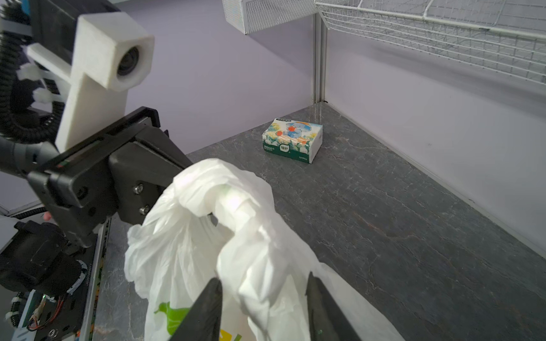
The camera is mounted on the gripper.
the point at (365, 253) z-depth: 391 mm
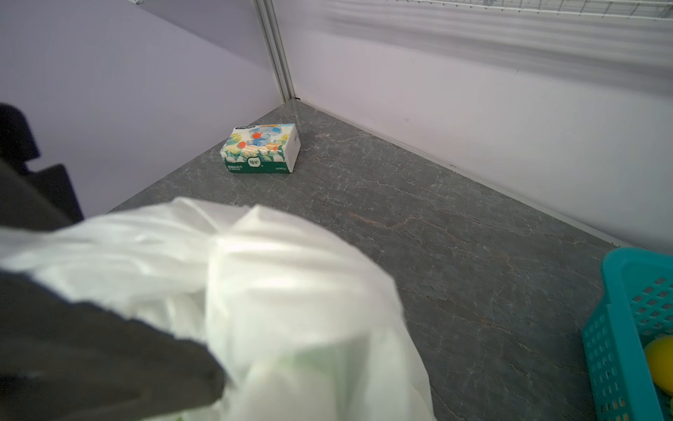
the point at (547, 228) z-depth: 353 mm
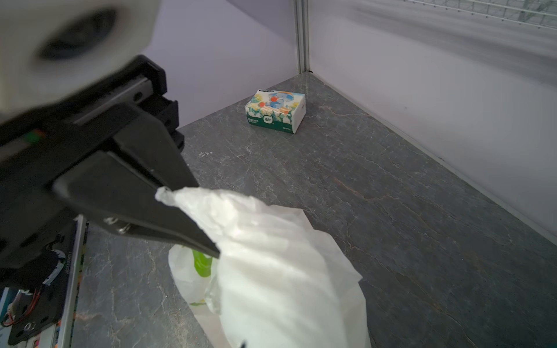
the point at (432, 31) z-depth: 346 mm
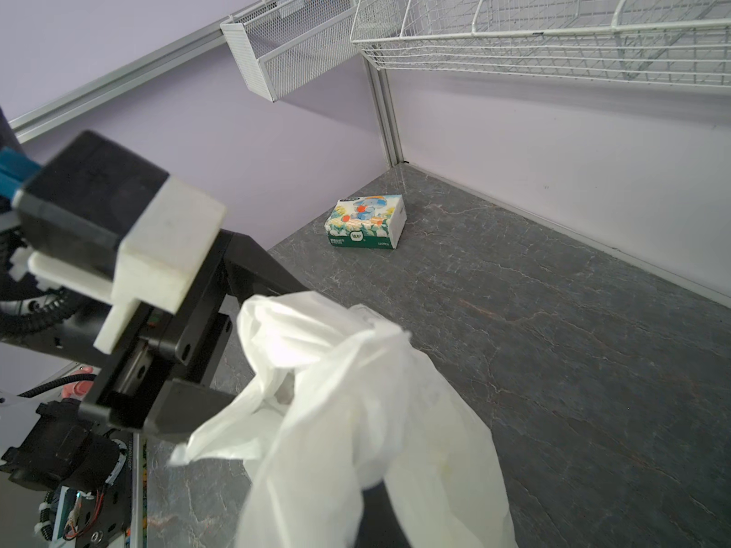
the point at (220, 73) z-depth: 539 mm
